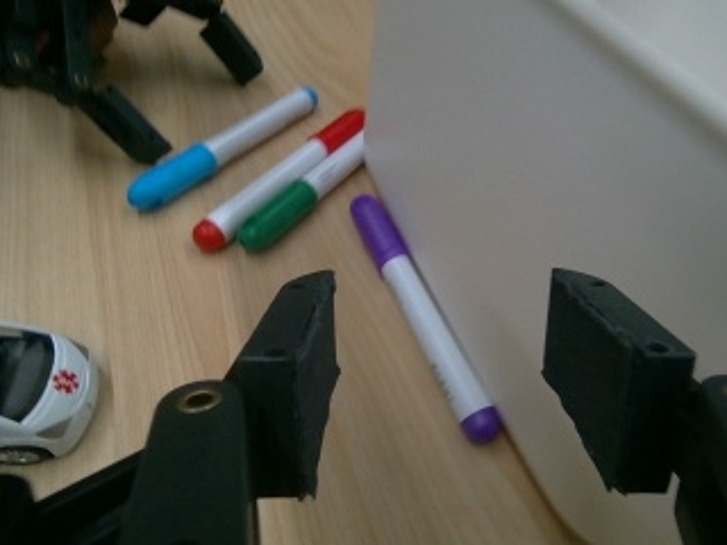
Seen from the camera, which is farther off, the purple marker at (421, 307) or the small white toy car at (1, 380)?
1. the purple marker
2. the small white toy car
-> 1
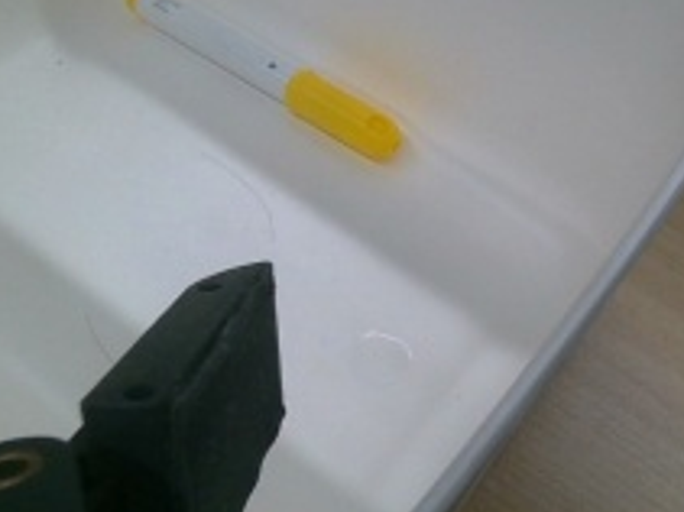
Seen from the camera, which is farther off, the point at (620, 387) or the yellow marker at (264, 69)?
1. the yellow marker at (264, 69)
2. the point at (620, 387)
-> 1
